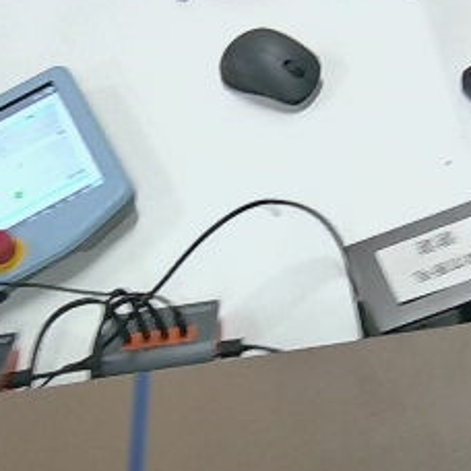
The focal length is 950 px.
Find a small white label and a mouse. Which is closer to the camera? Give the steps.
Small white label: pixel (463, 250), depth: about 65.6 cm
Mouse: pixel (269, 65), depth: about 87.5 cm
Compare the depths: 65.6 < 87.5
Closer: small white label
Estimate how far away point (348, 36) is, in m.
0.915
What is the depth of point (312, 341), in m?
0.724
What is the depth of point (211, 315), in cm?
73.4
